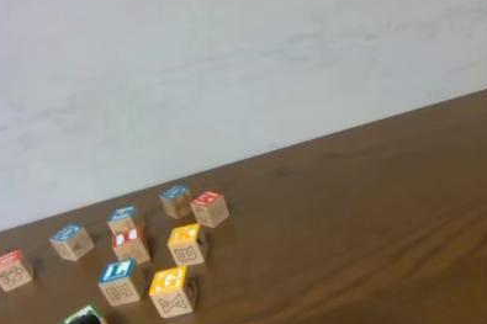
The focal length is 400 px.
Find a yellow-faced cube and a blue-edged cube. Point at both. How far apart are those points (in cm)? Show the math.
Yellow-faced cube: pixel (173, 290), depth: about 34.7 cm
Blue-edged cube: pixel (121, 282), depth: about 37.7 cm
Gap in the image plane: about 5.8 cm
Depth gap = 37.7 - 34.7 = 3.0 cm
Straight-line distance = sqrt(gap in the image plane^2 + depth gap^2) = sqrt(5.8^2 + 3.0^2) = 6.5 cm
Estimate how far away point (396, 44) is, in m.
0.615
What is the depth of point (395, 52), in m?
0.620
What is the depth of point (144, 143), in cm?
58.7
